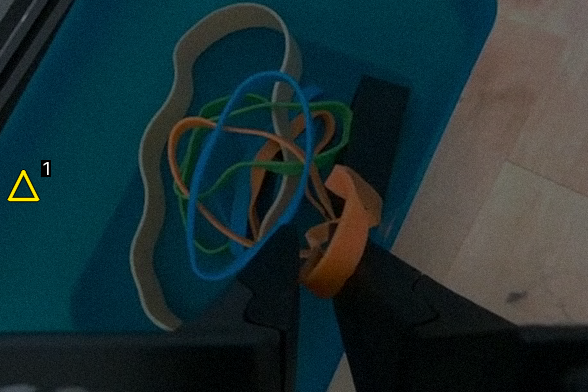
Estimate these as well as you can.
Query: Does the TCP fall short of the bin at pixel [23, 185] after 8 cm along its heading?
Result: No.
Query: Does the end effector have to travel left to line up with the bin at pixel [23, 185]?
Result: Yes.
